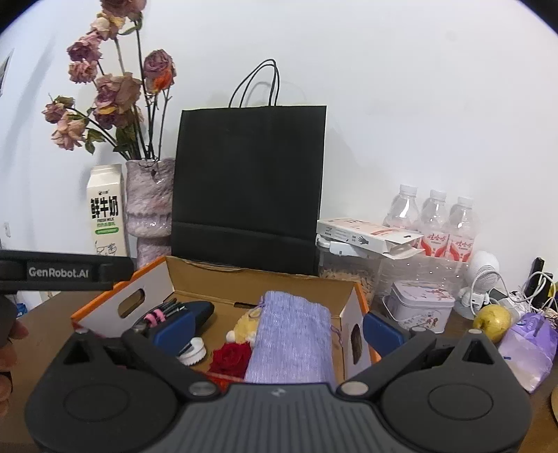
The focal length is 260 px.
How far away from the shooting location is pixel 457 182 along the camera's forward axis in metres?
0.405

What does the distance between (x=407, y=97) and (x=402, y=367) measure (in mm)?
497

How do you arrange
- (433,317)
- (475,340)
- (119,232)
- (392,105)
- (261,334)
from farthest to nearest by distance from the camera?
1. (119,232)
2. (392,105)
3. (433,317)
4. (261,334)
5. (475,340)

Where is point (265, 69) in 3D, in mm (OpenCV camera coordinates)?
(-29, -360, 420)

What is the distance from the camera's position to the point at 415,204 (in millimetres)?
414

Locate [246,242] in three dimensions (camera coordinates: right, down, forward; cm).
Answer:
(-5.3, -1.6, 41.0)

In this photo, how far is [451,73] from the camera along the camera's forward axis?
336 millimetres

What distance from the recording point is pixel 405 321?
358mm

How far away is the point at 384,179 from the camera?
1.450ft

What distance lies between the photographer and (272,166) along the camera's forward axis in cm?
36.9

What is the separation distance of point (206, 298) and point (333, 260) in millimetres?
224

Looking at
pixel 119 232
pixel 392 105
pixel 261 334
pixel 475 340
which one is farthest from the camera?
pixel 119 232

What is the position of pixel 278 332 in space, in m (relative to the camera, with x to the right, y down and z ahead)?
(-0.002, 0.086, 0.269)

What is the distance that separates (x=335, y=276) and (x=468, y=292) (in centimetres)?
29.7

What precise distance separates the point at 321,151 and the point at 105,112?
0.342 metres

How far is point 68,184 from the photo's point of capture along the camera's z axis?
0.608 metres

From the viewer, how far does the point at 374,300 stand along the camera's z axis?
0.456m

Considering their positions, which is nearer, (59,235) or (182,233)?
(182,233)

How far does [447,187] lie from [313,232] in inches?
11.57

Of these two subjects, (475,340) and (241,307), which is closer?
(475,340)

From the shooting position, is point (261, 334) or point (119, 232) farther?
point (119, 232)

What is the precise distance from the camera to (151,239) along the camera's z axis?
1.489 ft

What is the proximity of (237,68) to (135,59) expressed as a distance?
31.2 centimetres
